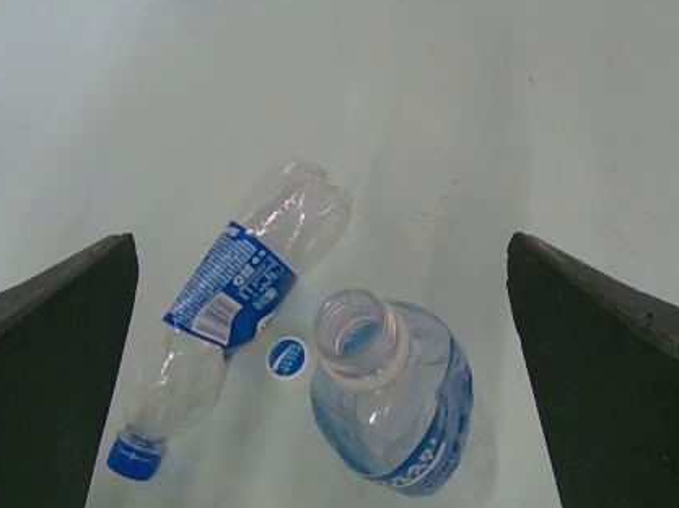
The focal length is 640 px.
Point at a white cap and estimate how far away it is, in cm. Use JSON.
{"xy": [287, 357], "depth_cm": 41.3}
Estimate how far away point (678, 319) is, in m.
0.093
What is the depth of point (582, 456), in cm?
10.6
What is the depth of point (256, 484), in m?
0.386
